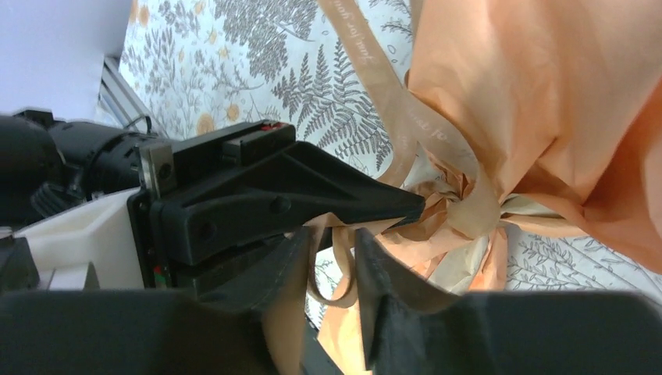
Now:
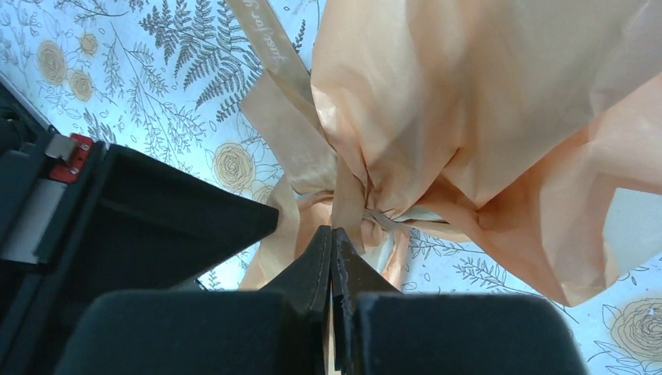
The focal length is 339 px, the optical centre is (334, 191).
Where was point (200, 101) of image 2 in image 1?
hidden
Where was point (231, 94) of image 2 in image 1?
[344, 140]
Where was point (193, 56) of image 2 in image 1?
[312, 111]
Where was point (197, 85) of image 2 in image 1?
[315, 135]
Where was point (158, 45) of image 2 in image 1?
[285, 106]
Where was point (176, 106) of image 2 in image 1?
hidden
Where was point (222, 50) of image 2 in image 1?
[337, 103]
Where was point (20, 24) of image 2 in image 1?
[188, 105]
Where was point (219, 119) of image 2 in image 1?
hidden
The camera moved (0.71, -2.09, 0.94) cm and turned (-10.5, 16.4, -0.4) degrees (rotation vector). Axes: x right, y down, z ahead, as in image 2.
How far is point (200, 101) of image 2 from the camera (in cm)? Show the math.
Same point in image 1: hidden, so can't triangulate
Depth by eye ~ 26.3 cm
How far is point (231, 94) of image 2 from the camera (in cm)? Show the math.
Same point in image 1: (344, 140)
Lens distortion: small
With the camera's turn undone = (344, 140) rotated by (10.5, -16.4, 0.4) degrees = (243, 70)
Shift in y = 70 - 94 = -24 px
Pixels from centre = 70 - 191 = -121 px
Depth = (focal length * move down - pixels from centre * move ahead) / shift = (339 * (-2.09) - (-121) * 0.94) / (-24) = (-708.51 - (-113.74)) / (-24) = -594.77 / (-24) = 24.8 cm
